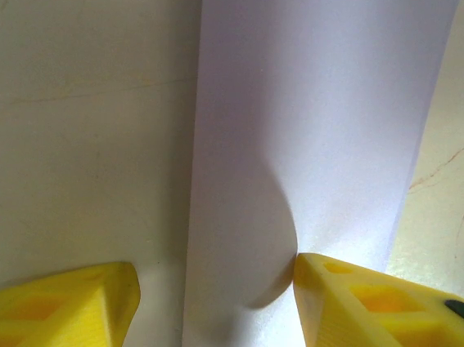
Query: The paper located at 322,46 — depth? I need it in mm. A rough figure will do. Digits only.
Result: 89
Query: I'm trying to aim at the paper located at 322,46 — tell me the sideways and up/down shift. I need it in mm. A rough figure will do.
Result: right by 32, up by 59
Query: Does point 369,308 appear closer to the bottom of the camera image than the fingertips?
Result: yes
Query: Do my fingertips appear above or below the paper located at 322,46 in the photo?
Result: below
